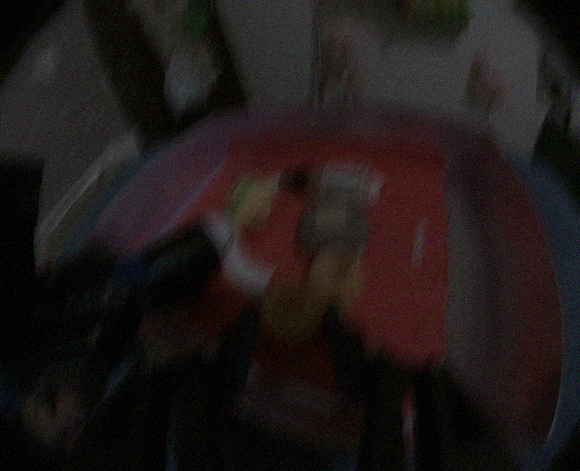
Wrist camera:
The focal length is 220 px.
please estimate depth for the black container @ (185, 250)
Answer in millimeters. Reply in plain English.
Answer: About 118 mm from the camera.
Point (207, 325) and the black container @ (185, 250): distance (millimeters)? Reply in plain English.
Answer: roughly 56 mm
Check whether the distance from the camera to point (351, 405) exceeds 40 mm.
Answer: Yes.
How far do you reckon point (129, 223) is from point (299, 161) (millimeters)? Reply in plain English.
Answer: Around 195 mm, point to point.
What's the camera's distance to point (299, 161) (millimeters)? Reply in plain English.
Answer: Looks like 232 mm.
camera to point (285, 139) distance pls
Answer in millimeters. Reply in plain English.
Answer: Somewhere near 223 mm.
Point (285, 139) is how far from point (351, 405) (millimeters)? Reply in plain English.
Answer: I'd say 245 mm.
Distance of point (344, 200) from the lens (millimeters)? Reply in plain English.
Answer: It's about 160 mm away.
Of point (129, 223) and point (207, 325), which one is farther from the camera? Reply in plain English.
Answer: That's point (129, 223).
